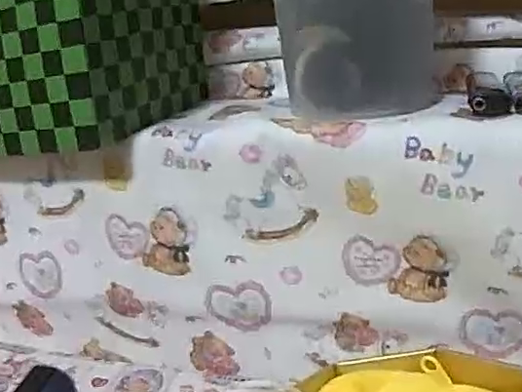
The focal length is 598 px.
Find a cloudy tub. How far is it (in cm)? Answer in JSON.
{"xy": [351, 14], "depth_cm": 27.4}
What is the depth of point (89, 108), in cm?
27.1
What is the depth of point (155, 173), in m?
0.30
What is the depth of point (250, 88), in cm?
38.8
